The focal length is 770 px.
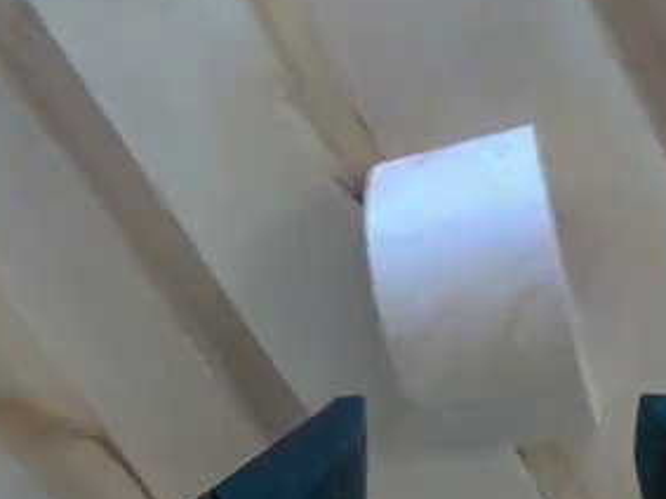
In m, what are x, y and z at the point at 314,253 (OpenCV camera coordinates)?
(-0.003, 0.001, 0.155)

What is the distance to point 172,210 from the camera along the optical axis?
6.30 inches

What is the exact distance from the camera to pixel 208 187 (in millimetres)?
157

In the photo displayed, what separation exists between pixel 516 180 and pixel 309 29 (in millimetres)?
48

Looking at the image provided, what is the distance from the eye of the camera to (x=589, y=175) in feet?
0.449

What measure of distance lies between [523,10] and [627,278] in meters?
0.053

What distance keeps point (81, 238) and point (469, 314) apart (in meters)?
0.088

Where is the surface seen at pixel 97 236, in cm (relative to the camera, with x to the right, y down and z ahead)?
(-4.8, -0.2, 16.6)

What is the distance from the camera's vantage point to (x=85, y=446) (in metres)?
0.184

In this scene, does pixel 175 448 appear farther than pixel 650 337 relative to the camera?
Yes

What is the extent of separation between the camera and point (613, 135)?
5.27 inches

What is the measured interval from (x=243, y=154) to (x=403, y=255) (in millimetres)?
45

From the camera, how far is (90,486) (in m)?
0.187

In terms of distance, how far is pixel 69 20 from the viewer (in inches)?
6.06

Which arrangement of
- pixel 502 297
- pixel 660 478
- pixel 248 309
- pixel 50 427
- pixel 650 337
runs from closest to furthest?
pixel 660 478, pixel 502 297, pixel 650 337, pixel 248 309, pixel 50 427

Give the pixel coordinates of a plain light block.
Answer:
(471, 281)

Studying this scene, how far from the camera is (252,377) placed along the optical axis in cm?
16.7

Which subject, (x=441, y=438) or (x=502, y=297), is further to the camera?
(x=441, y=438)
